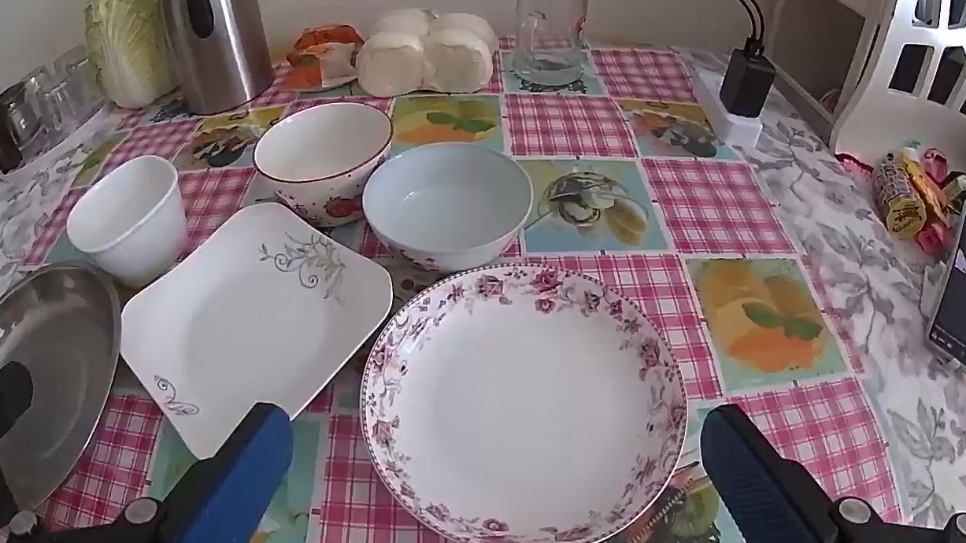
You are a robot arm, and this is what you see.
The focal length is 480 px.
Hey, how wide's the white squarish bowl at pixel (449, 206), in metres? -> 0.111 m
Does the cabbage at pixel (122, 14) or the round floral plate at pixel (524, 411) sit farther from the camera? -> the cabbage
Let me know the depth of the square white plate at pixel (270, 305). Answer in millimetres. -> 317 mm
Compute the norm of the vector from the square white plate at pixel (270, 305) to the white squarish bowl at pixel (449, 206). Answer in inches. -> 5.9 in
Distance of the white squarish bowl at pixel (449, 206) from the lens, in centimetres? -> 35.6 cm
